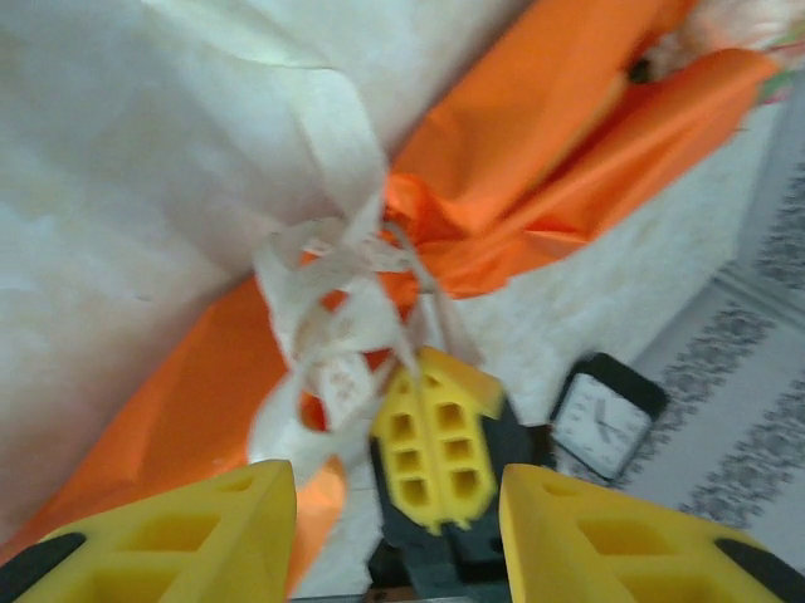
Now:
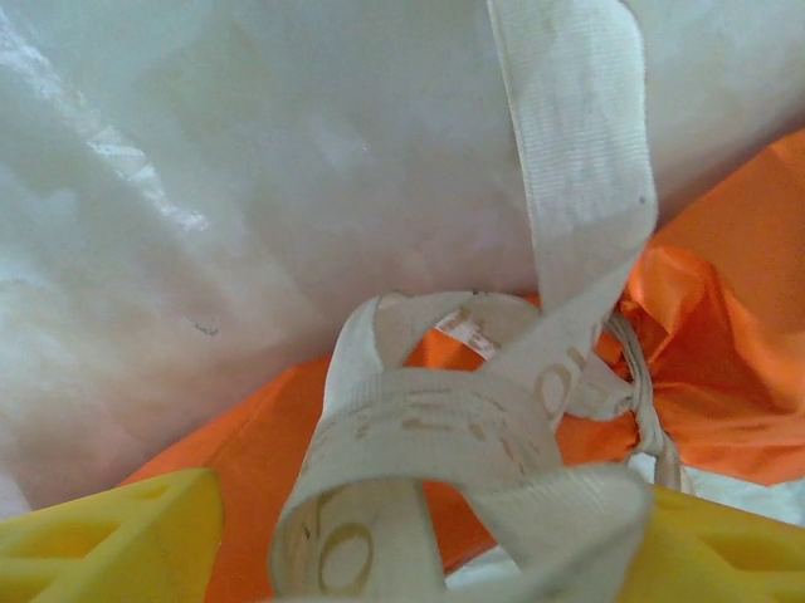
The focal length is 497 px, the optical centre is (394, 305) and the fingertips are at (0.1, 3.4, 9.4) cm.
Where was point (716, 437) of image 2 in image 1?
[451, 267]
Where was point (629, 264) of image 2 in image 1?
[383, 188]
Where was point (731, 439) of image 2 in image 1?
[458, 265]
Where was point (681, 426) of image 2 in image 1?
[435, 266]
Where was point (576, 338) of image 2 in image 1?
[369, 226]
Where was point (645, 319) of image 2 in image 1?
[402, 217]
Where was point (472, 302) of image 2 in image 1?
[311, 224]
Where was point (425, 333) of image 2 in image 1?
[299, 249]
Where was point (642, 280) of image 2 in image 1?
[394, 196]
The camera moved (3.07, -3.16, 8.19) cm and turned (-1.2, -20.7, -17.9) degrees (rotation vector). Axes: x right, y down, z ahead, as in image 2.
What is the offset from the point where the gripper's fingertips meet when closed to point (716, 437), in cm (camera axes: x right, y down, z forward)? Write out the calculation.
In image 1: (451, 267)
Lens distortion: small
With the camera's turn undone = (451, 267) rotated by (1.2, 20.7, 17.9) degrees = (659, 304)
Disparity in y = 304 - 437 = -133 px
Pixels from centre = 304 - 305 = -1 px
Depth = (focal length · move down - pixels from centre · move ahead) / disparity = (497 · (-3.16) - (-1) · 8.19) / (-133) = (-1570.52 - (-8.19)) / (-133) = -1562.33 / (-133) = 11.7 cm
Right of the camera ≈ 7.7 cm
Down from the camera ≈ 3.2 cm
Offset = (right, down, depth) - fingertips = (7.7, 3.2, 11.7) - (0.1, 3.4, 9.4) = (7.6, -0.2, 2.3) cm
Between the fingers? no
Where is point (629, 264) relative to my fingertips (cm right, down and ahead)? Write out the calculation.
In image 1: (383, 188)
Lens distortion: small
With the camera's turn undone = (383, 188) rotated by (1.2, 20.7, 17.9) degrees = (609, 200)
Disparity in y = 200 - 264 = -64 px
Pixels from centre = 200 - 305 = -105 px
Depth = (focal length · move down - pixels from centre · move ahead) / disparity = (497 · (-3.16) - (-105) · 8.19) / (-64) = (-1570.52 - (-859.95)) / (-64) = -710.57 / (-64) = 11.1 cm
Right of the camera = (x - centre x) · depth / focal length = (629 - 394) · 11.1 / 497 = 5.2 cm
Down from the camera = (y - centre y) · depth / focal length = (264 - 305) · 11.1 / 497 = -0.9 cm
Offset = (right, down, depth) - fingertips = (5.2, -0.9, 11.1) - (0.1, 3.4, 9.4) = (5.1, -4.3, 1.7) cm
Between the fingers? no
